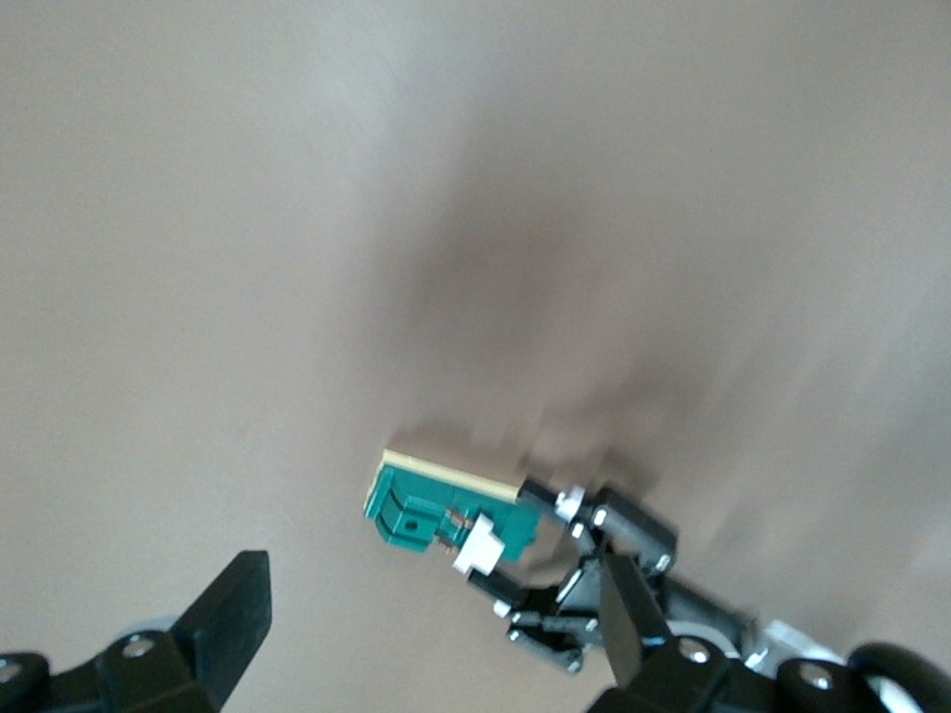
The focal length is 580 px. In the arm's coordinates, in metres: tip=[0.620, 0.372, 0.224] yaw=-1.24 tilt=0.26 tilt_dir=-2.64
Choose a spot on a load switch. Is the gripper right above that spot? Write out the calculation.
Load switch: pixel (443, 513)
Going straight down, the gripper lands at: (442, 324)
Gap right in the picture ≈ -0.003 m
Gap up in the picture ≈ -0.120 m
Picture right, in the arm's axes = (cos(yaw), sin(yaw)) = (cos(-1.24), sin(-1.24)) = (0.325, -0.946)
Picture up, in the arm's axes = (-sin(yaw), cos(yaw)) = (0.946, 0.325)
Move = gap right * picture right + gap up * picture up = -0.003 * (0.325, -0.946) + (-0.120) * (0.946, 0.325) = (-0.114, -0.036) m
New position = tip + move = (0.620, 0.372) + (-0.114, -0.036) = (0.506, 0.336) m
Length of the move = sqrt((-0.114)^2 + (-0.036)^2) = 0.120 m
Lined up (within 0.02 m)? 0.120 >= 0.02, so no
